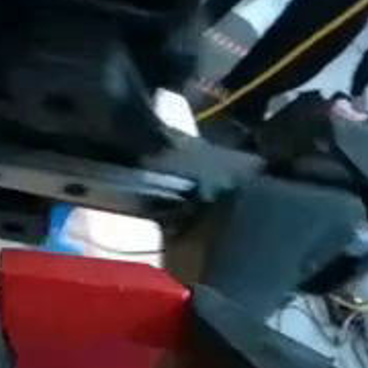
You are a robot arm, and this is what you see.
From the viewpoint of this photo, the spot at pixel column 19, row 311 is 93 mm away.
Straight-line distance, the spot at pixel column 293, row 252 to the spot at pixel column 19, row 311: 64 mm.
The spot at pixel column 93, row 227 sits 605 mm from the camera.
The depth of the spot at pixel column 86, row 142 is 146 mm.
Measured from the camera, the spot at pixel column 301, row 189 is 140 mm away.
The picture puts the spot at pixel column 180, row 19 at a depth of 141 mm.
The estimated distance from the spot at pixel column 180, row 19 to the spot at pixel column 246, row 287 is 56 mm.
